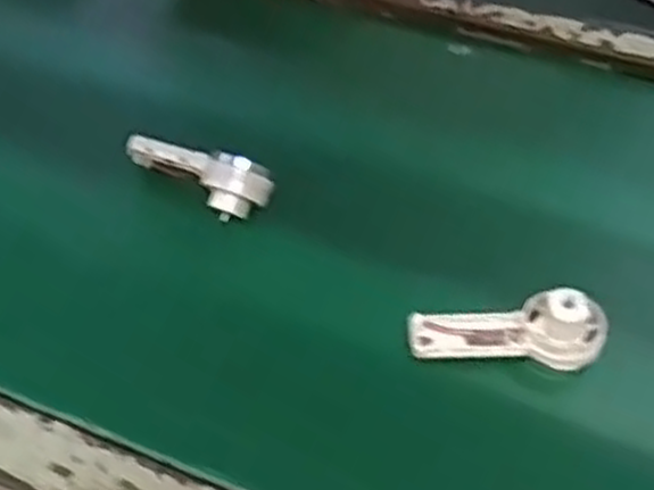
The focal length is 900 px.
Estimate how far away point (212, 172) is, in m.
0.516
